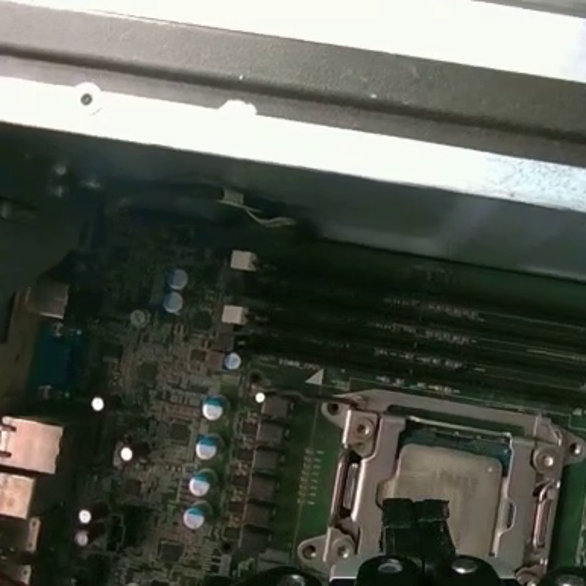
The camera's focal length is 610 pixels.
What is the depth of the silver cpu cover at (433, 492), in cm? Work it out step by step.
Actual size ~ 8.3 cm
Edge pixels: (336, 477), (555, 511)
Size in pixels = sqrt((555 - 336)**2 + (511 - 477)**2) = 222 px
Distance from the camera = focal length * actual size / size in pixels = 610 * 8.3 / 222 = 22.8 cm
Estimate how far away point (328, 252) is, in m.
0.237
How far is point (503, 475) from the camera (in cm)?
22.4
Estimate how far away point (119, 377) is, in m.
0.236
